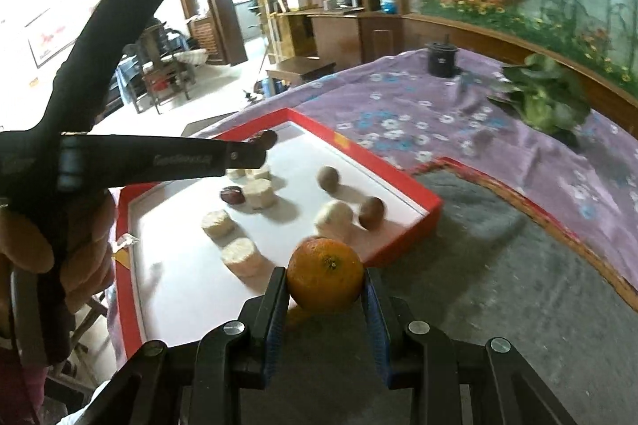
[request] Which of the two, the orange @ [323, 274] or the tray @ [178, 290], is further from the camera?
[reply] the tray
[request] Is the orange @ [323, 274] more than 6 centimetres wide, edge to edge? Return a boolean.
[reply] false
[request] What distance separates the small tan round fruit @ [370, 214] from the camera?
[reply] 21.3 centimetres
